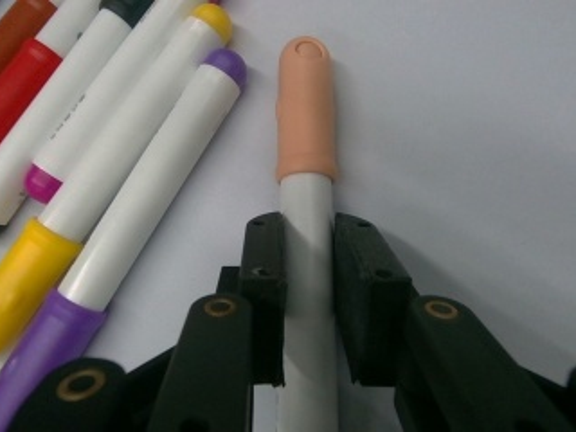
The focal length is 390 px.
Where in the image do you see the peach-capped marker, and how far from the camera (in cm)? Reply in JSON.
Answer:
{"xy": [305, 135], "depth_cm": 9.4}

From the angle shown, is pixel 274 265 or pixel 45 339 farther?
pixel 45 339

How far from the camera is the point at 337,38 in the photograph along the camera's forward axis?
0.439 feet

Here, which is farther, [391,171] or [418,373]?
[391,171]

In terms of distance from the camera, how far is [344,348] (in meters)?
0.083

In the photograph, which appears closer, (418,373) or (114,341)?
(418,373)

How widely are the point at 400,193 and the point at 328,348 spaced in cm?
5.4

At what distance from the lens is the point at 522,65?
123 mm

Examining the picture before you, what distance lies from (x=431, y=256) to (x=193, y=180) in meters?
0.076

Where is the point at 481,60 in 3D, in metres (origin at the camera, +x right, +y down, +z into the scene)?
(0.060, -0.049, 0.125)

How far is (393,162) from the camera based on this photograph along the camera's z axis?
120 millimetres

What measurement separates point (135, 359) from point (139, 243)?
0.034m

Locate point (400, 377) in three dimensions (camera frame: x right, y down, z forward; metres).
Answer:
(0.021, 0.030, 0.073)

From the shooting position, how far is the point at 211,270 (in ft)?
0.389

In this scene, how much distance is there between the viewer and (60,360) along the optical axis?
10.7 cm

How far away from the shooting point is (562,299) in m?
0.105

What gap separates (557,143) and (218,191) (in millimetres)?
101

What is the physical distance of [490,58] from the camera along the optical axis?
12.5 centimetres
